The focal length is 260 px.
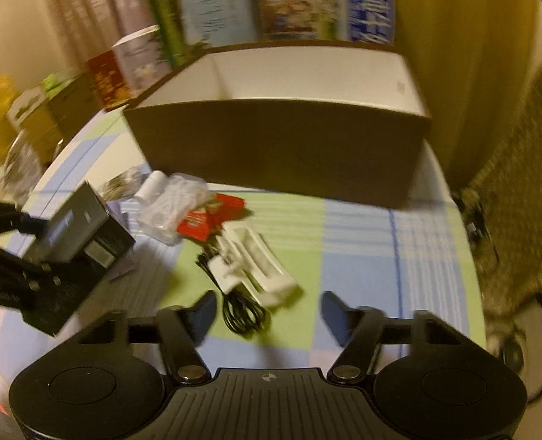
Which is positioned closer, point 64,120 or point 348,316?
point 348,316

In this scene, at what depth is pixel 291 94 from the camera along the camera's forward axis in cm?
44.9

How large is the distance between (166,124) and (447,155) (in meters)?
0.816

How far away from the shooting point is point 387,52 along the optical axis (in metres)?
0.327

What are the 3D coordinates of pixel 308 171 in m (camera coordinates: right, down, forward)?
(0.039, -0.051, 0.271)

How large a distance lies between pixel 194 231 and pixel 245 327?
11.3 cm

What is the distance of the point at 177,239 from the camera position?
28.6cm

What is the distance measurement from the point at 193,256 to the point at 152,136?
0.158 metres

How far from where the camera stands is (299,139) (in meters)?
0.241

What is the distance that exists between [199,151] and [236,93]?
25.6 cm

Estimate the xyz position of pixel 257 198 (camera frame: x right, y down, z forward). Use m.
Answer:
(-0.015, -0.025, 0.310)

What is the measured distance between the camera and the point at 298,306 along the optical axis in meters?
0.219

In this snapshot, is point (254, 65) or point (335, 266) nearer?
point (335, 266)

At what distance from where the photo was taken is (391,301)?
20.9 centimetres

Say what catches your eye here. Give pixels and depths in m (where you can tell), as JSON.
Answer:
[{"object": "coiled black cable", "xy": [241, 312]}, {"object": "white charger cradle", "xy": [258, 267], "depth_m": 0.228}]

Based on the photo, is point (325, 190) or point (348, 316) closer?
point (348, 316)

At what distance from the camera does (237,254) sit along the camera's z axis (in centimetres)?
22.1

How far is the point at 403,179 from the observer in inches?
9.26
